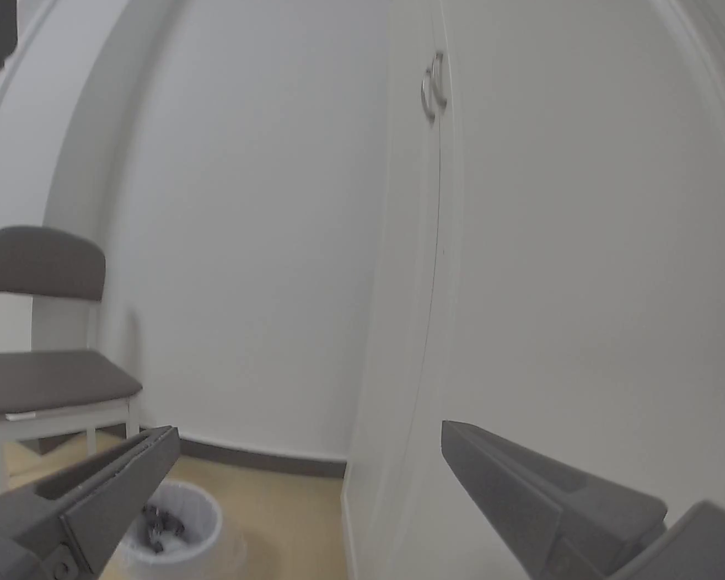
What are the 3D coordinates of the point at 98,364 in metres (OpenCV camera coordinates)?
(-0.704, 0.210, 0.554)

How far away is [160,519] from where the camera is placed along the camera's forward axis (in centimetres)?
40.8

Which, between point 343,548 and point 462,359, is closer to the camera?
point 462,359

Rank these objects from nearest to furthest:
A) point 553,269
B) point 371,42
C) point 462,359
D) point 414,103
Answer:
point 553,269, point 462,359, point 414,103, point 371,42

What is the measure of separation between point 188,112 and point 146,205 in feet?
1.36

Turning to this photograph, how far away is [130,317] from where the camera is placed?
2.732ft

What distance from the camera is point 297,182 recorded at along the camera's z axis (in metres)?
0.94

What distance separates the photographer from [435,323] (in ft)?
1.21

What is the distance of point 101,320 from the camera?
2.646 feet

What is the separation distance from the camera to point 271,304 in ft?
3.04

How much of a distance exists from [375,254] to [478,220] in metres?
0.69

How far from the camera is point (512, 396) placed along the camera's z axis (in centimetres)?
21.5

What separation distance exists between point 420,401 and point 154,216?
1048mm

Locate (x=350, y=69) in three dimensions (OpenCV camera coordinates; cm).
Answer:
(-1.2, -88.1, 97.5)

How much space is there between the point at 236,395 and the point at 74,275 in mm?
672

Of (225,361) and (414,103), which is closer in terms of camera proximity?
(414,103)

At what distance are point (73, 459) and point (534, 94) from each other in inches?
55.63

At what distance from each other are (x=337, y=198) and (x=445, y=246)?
2.228ft

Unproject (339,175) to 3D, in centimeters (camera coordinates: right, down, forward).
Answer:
(-7.1, -40.4, 96.3)

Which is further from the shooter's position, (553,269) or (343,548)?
(343,548)

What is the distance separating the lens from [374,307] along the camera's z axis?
71.9cm

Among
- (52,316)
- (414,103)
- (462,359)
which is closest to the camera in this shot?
(462,359)

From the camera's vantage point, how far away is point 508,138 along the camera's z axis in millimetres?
246
